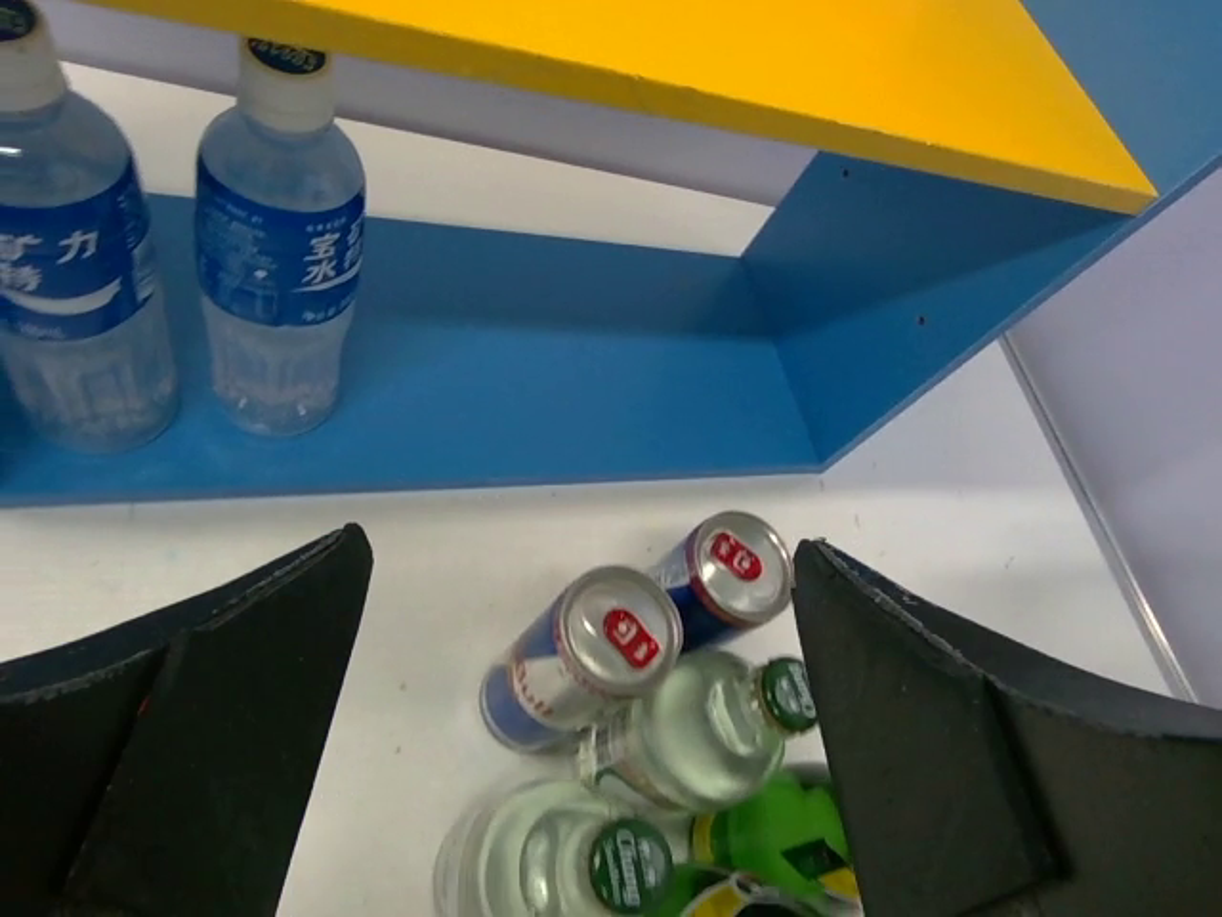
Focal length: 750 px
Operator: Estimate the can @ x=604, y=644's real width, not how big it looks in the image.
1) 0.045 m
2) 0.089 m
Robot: 1) 0.045 m
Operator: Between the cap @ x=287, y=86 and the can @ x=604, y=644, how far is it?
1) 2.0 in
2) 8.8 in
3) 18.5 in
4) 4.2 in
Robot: 2) 8.8 in
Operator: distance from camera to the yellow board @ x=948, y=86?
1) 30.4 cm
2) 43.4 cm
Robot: 1) 30.4 cm
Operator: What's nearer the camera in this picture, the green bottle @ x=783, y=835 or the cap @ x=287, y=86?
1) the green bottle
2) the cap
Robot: 2) the cap
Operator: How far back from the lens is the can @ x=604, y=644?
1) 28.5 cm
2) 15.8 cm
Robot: 1) 28.5 cm
